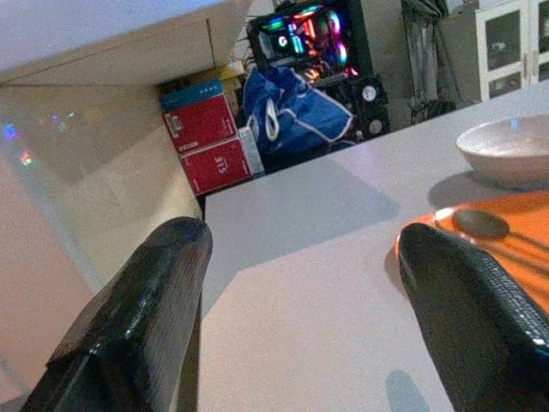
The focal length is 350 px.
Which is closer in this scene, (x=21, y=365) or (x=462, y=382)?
(x=462, y=382)

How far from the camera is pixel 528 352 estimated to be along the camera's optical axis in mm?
57

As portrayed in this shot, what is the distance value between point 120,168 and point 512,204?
449 millimetres

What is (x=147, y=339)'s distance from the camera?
6.2 cm

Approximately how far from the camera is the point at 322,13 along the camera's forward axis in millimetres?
1259

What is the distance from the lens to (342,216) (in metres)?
0.502

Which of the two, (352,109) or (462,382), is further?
(352,109)

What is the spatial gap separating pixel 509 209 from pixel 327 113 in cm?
60.0

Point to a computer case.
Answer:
[312, 33]

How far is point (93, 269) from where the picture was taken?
291 mm

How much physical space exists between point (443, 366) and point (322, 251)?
0.355 metres

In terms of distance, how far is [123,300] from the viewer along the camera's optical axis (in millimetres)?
63

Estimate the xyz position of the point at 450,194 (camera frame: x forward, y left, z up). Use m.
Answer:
(0.462, -0.228, 0.016)

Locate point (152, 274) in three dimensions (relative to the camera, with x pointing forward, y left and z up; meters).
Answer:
(0.069, 0.025, -0.013)

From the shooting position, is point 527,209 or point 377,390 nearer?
point 377,390

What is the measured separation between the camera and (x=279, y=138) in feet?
2.878

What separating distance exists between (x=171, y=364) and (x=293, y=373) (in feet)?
0.769

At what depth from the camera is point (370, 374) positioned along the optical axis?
0.260 metres
